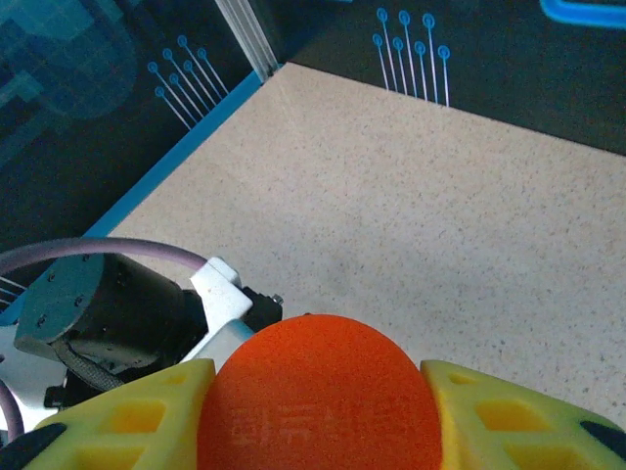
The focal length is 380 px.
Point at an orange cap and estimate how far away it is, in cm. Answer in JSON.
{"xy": [320, 392], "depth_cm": 7.5}
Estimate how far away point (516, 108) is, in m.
0.469
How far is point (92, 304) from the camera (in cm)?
18.0
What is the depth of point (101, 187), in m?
0.712
